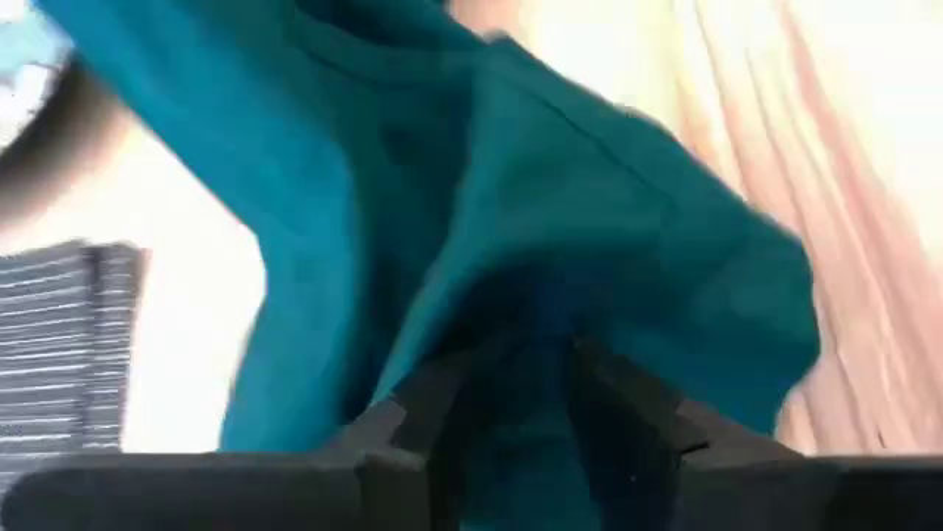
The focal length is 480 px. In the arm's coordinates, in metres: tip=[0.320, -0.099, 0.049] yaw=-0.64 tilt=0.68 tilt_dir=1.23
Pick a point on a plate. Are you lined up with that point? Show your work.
Plate: pixel (34, 43)
Going straight down, the gripper lands at: (519, 353)
Gap right in the picture ≈ -0.267 m
Gap up in the picture ≈ 0.180 m
Picture right, in the arm's axes = (cos(yaw), sin(yaw)) = (cos(-0.64), sin(-0.64)) = (0.802, -0.597)
Picture up, in the arm's axes = (-sin(yaw), cos(yaw)) = (0.597, 0.802)
Move = gap right × picture right + gap up × picture up = -0.267 × (0.802, -0.597) + 0.180 × (0.597, 0.802) = (-0.107, 0.304) m
Goal = tip + move = (0.320, -0.099) + (-0.107, 0.304) = (0.213, 0.205) m
Length of the move = √((-0.107)² + 0.304²) = 0.322 m
Lined up (within 0.02 m)? 0.322 ≥ 0.02, so no
